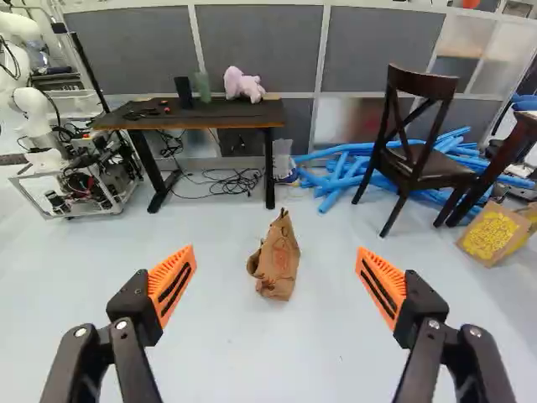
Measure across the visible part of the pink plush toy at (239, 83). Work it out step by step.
Actual size ~ 28.4 cm
Edges: (224, 81), (264, 88)
Apparent size = sqrt((264 - 224)**2 + (88 - 81)**2) = 41 px
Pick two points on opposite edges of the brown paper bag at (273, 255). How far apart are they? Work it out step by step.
Actual size ~ 43.4 cm
Edges: (266, 296), (282, 208)
Apparent size = sqrt((282 - 266)**2 + (296 - 208)**2) = 89 px
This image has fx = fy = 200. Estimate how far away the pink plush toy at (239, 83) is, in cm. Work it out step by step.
Distance from the camera = focal length * actual size / apparent size = 200 * 28.4 / 41 = 138.5 cm
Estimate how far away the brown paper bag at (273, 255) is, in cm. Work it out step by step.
Distance from the camera = focal length * actual size / apparent size = 200 * 43.4 / 89 = 97.5 cm
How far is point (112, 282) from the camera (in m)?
1.086
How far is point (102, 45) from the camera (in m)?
1.385
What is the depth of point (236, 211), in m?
1.525
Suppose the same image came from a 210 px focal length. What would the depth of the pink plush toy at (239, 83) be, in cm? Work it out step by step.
Distance from the camera = focal length * actual size / apparent size = 210 * 28.4 / 41 = 145.5 cm
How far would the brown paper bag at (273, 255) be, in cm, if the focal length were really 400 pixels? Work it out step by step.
Distance from the camera = focal length * actual size / apparent size = 400 * 43.4 / 89 = 195.1 cm
